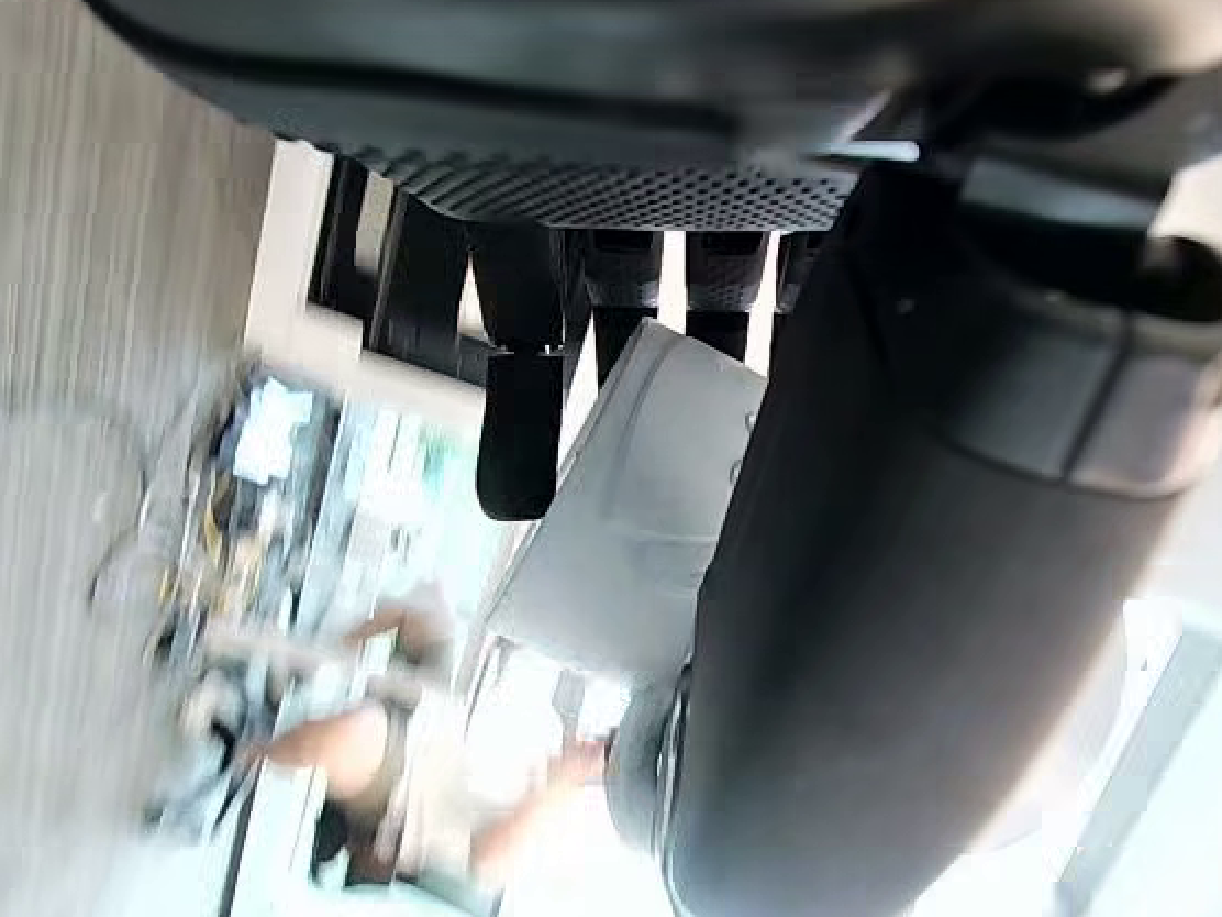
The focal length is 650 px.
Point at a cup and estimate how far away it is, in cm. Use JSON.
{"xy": [631, 524], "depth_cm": 11.1}
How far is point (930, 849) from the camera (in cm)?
6.5
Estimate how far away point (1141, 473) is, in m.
0.05
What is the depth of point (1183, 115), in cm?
4.3
